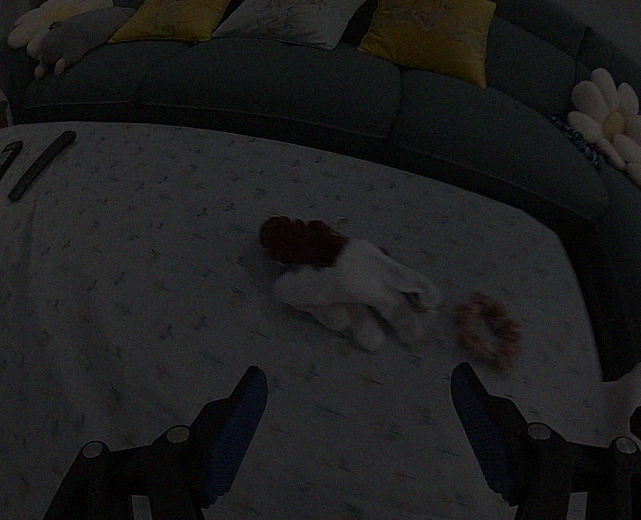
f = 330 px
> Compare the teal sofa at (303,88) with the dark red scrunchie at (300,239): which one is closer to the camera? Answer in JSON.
{"value": "dark red scrunchie"}
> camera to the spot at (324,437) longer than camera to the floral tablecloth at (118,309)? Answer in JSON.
{"value": false}
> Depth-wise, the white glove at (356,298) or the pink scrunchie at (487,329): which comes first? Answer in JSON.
{"value": "white glove"}
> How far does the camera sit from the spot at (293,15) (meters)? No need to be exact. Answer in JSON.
{"value_m": 0.79}
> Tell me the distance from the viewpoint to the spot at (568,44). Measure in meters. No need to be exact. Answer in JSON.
{"value_m": 0.84}
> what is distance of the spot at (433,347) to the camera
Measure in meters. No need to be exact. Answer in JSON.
{"value_m": 0.26}
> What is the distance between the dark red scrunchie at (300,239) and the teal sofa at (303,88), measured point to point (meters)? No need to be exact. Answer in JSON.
{"value_m": 0.60}
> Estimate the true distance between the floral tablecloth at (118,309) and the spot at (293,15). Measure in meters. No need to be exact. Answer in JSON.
{"value_m": 0.97}
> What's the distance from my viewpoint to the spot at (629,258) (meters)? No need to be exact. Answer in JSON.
{"value_m": 0.56}
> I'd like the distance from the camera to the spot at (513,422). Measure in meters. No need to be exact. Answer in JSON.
{"value_m": 0.07}
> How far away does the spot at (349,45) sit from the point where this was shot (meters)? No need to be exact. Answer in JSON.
{"value_m": 0.92}
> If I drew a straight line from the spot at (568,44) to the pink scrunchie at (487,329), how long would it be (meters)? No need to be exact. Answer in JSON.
{"value_m": 1.44}
